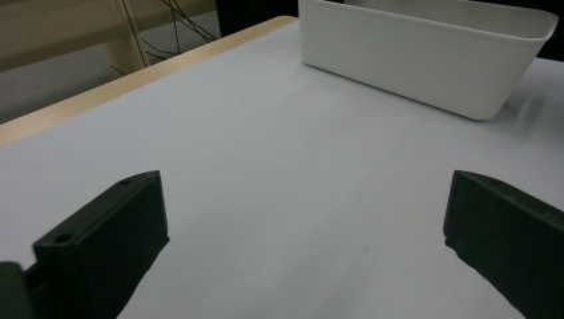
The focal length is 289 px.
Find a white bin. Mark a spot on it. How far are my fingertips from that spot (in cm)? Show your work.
Where the fingertips would meet: at (308, 176), depth ≈ 11.2 cm
White bin: at (428, 60), depth ≈ 31.5 cm
Forward = object depth − fingertip depth = 31.5 − 11.2 = 20.3 cm
Right of the fingertips ≈ 15.1 cm
Down from the fingertips ≈ -11.5 cm
Distance = √(forward² + right² + down²) = √(20.3² + 15.1² + (-11.5)²) = 27.8 cm
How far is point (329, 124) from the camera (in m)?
0.328
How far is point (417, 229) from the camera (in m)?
0.224
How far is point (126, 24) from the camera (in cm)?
147.5
